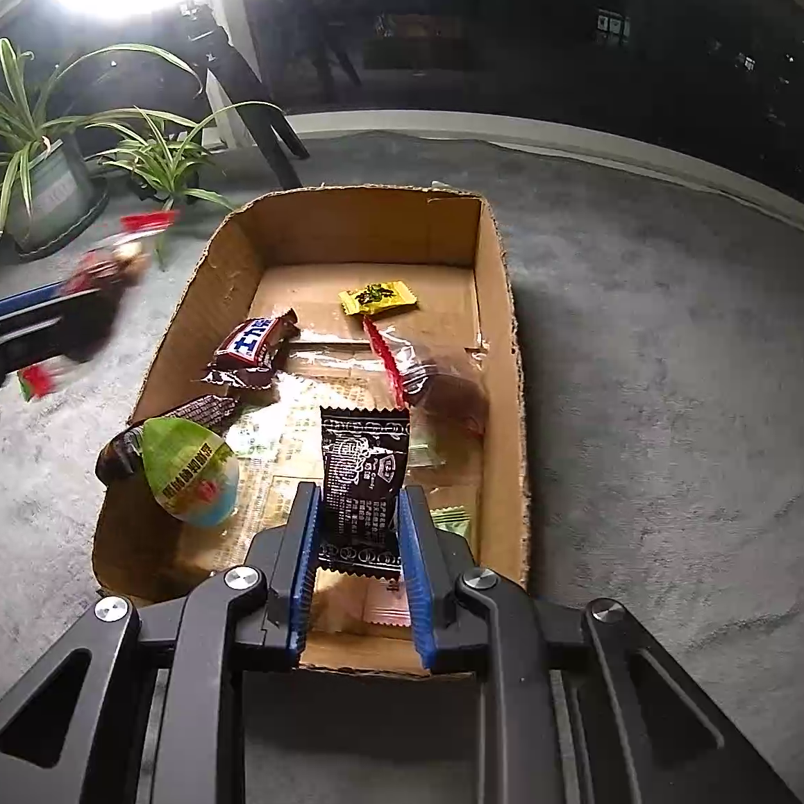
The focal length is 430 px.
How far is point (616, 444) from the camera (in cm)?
21.4
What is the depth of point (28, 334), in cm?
11.0
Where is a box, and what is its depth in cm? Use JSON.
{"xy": [505, 366], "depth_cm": 19.1}
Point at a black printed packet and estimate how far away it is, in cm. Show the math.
Position in the image: (363, 464)
Endpoints: (363, 575), (365, 410)
Size in the image = sqrt((365 - 363)**2 + (575 - 410)**2) = 165 px
Real size ~ 5.0 cm
Distance from the camera = focal length * real size / size in the image = 430 * 5.0 / 165 = 13.0 cm
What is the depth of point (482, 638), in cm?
6.4
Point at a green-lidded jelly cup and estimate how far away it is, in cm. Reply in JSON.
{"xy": [193, 481], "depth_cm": 16.3}
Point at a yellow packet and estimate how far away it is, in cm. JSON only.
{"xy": [378, 298], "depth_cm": 26.7}
